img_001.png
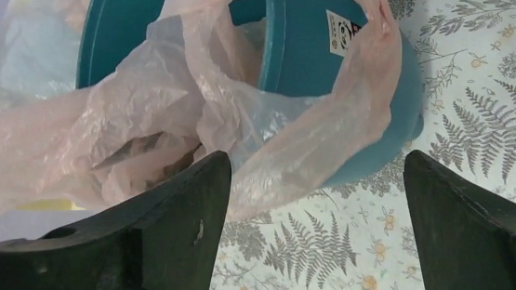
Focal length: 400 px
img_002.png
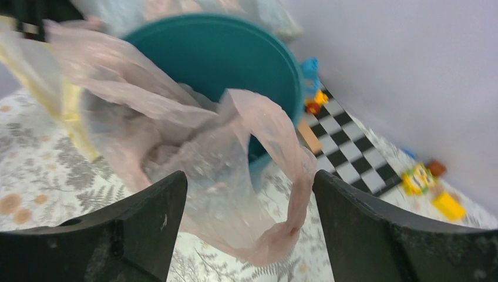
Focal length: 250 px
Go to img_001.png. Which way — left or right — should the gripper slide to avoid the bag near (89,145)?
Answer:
right
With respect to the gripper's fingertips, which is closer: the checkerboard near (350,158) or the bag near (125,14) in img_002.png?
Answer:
the bag
